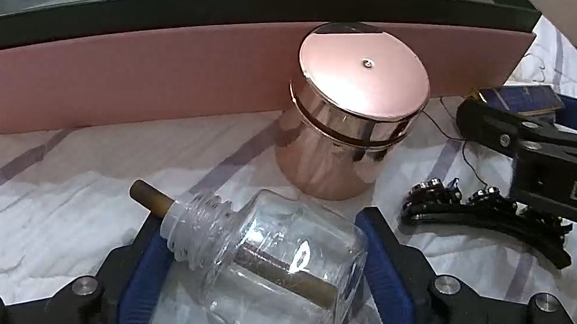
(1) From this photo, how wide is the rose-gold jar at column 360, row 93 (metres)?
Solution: 0.039 m
